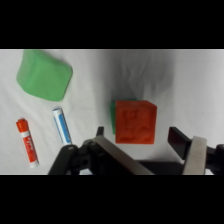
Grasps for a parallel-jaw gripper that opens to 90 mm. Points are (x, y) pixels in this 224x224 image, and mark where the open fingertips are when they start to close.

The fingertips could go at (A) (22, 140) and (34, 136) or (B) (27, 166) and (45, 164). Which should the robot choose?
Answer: A

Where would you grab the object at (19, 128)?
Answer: [[22, 143], [36, 142]]

